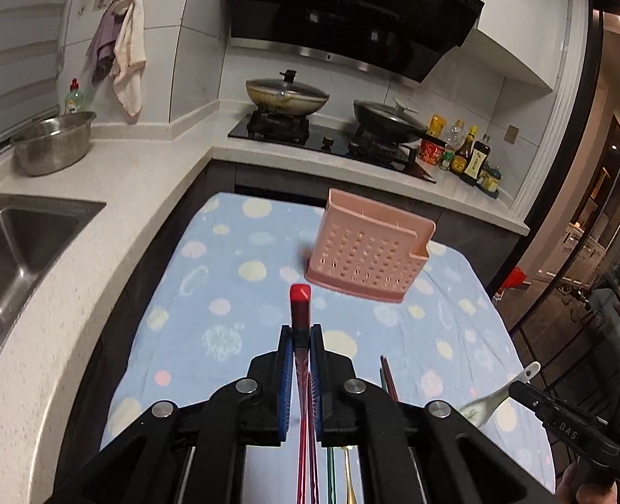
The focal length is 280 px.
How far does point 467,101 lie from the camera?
1.145 meters

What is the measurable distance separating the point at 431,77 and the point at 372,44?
391 mm

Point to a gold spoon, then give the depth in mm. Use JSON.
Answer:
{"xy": [350, 489], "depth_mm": 210}

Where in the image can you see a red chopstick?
[300,303]

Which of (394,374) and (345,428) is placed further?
(394,374)

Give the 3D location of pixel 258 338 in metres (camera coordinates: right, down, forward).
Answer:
(-0.067, 0.112, 0.343)

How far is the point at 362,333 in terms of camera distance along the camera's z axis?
15.57 inches

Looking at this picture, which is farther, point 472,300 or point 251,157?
point 251,157

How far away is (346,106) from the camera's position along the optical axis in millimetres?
1191

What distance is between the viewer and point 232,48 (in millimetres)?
972

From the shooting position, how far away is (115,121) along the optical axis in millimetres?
618

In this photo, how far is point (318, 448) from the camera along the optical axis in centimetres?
24.6

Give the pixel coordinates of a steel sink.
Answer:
[10,257]

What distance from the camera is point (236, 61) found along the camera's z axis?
101.8 cm

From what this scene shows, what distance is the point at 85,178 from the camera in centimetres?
44.2

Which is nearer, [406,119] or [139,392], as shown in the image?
[139,392]

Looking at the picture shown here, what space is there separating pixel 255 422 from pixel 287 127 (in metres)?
1.033

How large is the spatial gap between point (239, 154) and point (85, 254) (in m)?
0.535

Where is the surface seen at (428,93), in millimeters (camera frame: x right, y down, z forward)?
(604, -809, 1135)

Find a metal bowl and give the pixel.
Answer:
(52, 141)

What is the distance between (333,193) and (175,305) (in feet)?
0.926
